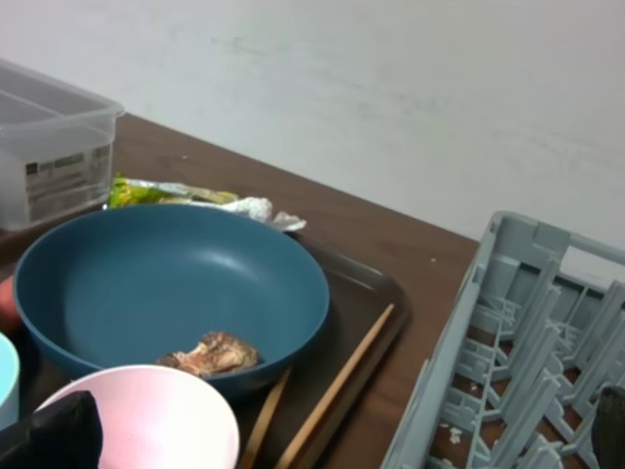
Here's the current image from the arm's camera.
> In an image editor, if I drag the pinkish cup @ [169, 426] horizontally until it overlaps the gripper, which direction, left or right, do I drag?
right
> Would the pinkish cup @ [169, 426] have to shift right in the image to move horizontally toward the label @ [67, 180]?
no
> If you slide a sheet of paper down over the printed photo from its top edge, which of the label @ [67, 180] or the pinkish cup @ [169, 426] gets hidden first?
the label
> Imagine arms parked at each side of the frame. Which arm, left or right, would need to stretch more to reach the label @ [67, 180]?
right
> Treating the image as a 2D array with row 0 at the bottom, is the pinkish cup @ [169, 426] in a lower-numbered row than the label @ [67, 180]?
yes
